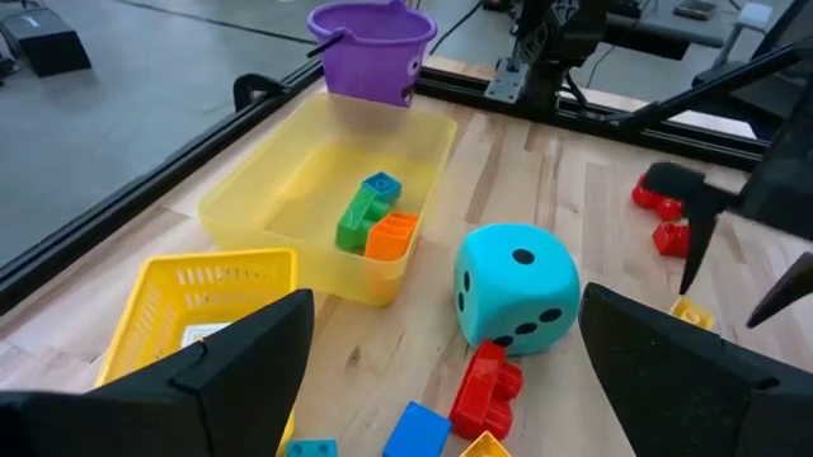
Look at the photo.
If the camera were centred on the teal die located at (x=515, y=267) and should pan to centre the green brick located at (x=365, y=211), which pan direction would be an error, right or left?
right

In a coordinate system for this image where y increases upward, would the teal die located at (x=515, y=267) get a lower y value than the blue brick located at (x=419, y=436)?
no

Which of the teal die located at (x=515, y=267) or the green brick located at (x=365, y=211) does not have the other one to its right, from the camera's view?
the teal die

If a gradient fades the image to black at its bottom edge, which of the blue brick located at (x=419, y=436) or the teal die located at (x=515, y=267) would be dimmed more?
the blue brick

